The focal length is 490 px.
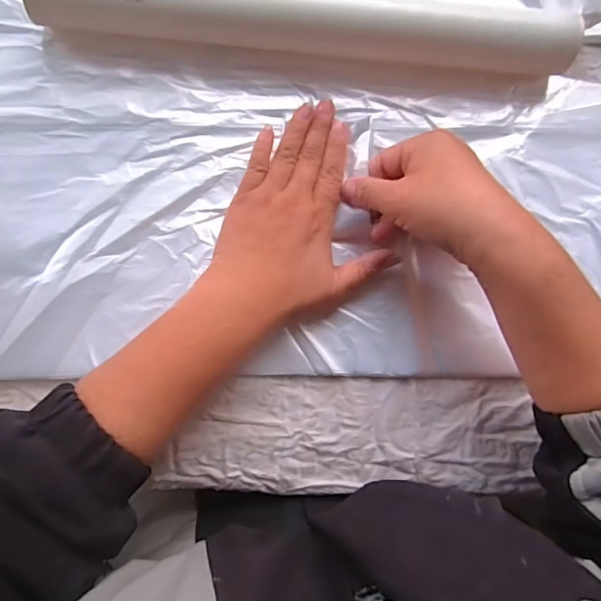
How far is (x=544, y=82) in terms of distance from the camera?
360 mm

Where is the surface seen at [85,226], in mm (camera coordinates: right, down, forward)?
(-146, -50, 325)

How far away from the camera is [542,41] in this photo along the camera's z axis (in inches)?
13.00

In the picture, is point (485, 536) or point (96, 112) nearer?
point (485, 536)

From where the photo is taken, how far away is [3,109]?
0.321 meters

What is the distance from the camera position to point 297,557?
0.247 m

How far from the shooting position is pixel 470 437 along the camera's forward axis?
0.349 metres

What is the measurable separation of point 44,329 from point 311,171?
0.675ft

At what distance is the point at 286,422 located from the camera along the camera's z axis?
0.342m

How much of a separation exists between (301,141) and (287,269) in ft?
0.312

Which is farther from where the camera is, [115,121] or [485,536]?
[115,121]

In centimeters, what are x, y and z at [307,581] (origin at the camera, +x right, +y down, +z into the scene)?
(0.2, 12.9, 23.3)

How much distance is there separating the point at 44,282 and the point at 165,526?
20.1 centimetres

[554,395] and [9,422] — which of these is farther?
[554,395]

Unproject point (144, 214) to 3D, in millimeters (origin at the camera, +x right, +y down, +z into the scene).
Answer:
(-108, -59, 331)

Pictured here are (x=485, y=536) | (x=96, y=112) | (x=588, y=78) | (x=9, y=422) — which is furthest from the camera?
(x=588, y=78)

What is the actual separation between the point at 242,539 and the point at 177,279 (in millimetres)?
165

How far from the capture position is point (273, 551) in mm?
248

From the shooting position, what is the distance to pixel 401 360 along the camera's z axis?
1.128 ft

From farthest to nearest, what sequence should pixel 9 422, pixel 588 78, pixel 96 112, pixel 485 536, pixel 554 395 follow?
pixel 588 78 > pixel 96 112 > pixel 554 395 > pixel 9 422 > pixel 485 536

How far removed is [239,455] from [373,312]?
0.442ft

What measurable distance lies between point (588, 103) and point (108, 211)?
13.67 inches

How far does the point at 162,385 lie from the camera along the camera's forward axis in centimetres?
27.1
